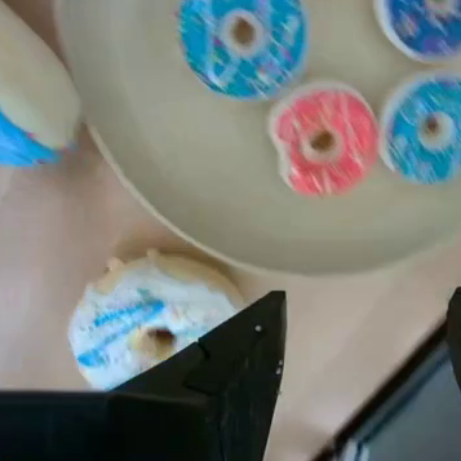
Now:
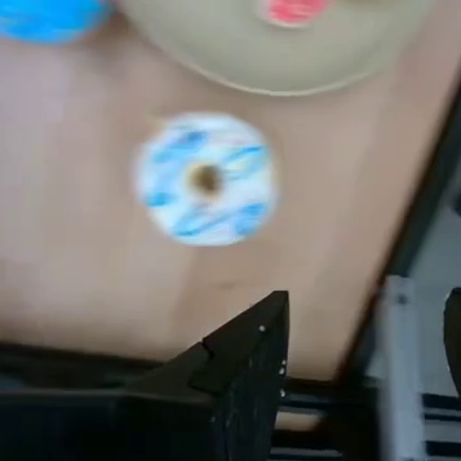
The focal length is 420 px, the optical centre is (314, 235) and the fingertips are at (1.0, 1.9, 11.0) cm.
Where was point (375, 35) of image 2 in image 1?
[421, 225]
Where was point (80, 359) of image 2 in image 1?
out of view
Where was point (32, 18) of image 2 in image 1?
out of view
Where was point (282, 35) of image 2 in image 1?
[298, 202]
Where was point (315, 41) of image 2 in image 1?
[338, 219]
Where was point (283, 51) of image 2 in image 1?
[294, 220]
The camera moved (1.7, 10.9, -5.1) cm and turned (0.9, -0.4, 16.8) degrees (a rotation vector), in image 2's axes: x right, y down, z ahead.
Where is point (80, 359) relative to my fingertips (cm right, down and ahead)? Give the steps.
Match in image 1: out of view, so can't triangulate
Depth by eye ≈ 28.4 cm
Right of the camera ≈ -16.0 cm
Down from the camera ≈ 8.5 cm
Offset = (right, down, depth) − fingertips = (-16.0, 8.5, 28.4) − (1.0, 1.9, 11.0) = (-17.0, 6.6, 17.4) cm
If I closed now, would that point be between the fingertips? no
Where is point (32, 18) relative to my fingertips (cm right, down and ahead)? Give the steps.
Match in image 1: out of view, so can't triangulate
Depth by eye ≈ 19.2 cm
Right of the camera ≈ -13.1 cm
Down from the camera ≈ -10.1 cm
Offset = (right, down, depth) − fingertips = (-13.1, -10.1, 19.2) − (1.0, 1.9, 11.0) = (-14.1, -12.0, 8.2) cm
If I closed now, would that point be between the fingertips? no
